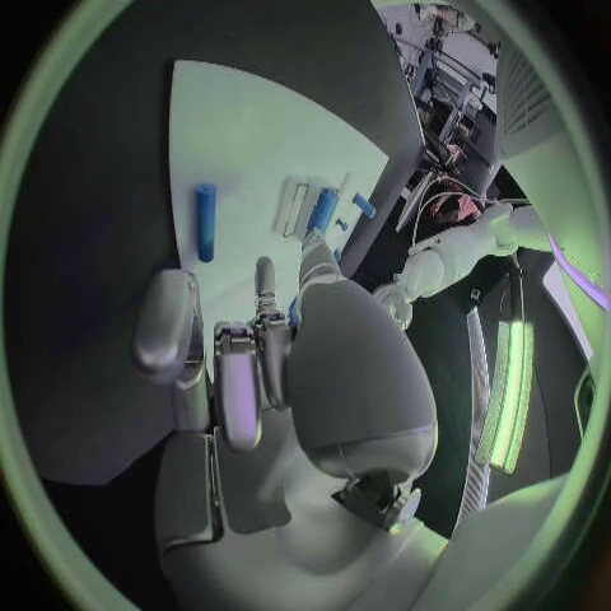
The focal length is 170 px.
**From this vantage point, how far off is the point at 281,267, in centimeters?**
25.9 centimeters

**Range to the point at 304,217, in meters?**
0.194 meters

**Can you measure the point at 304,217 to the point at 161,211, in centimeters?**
15.0 centimeters

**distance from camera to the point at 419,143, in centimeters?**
38.1 centimeters

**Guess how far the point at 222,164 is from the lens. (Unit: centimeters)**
10.2 centimeters

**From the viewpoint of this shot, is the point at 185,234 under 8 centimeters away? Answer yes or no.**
No

